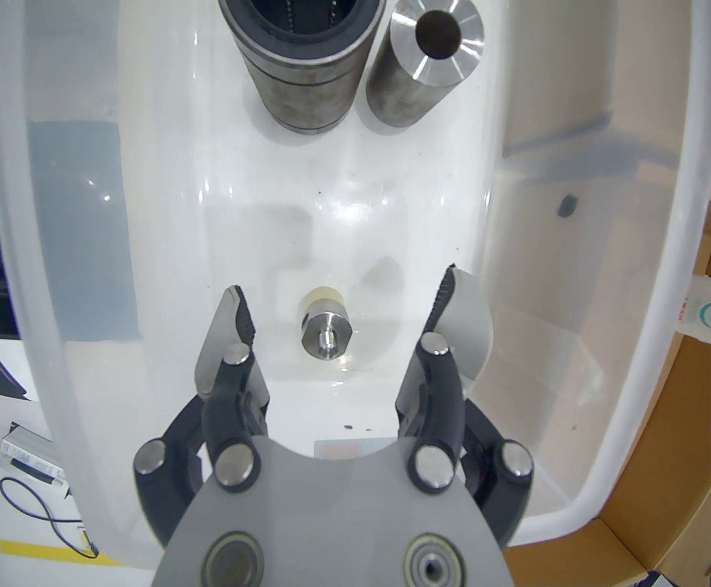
**Camera distance of the spot at (208, 230)?
a) 8.4 cm b) 15.3 cm**
b

**Estimate the camera's range to the spot at (345, 334).
a) 21.2 cm b) 13.2 cm**
b

**Estimate how far from the lens the spot at (381, 248) is.
a) 42.5 cm b) 10.4 cm c) 26.6 cm d) 16.6 cm**
d

**Looking at this photo, what's the depth of the spot at (69, 136)?
a) 23.4 cm b) 12.8 cm c) 77.9 cm d) 42.7 cm**
b

**What is the depth value of the spot at (515, 232)?
a) 29.3 cm b) 7.5 cm c) 14.8 cm d) 58.2 cm**
c

